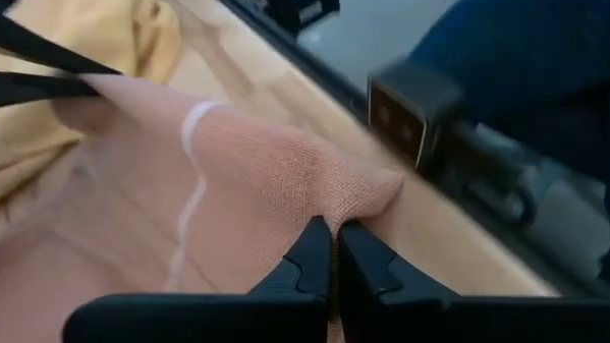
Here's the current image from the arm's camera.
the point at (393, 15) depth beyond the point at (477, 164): 1400 mm
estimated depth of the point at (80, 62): 189 mm
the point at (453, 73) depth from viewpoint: 598 mm
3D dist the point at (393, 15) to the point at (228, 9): 1418 mm
